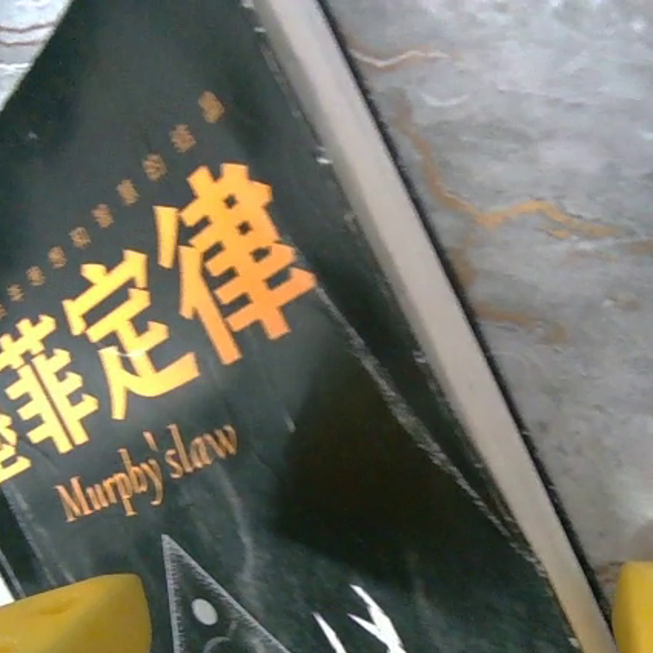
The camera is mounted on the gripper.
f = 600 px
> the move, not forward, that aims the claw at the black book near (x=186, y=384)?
Left by 38 millimeters / up by 18 millimeters.
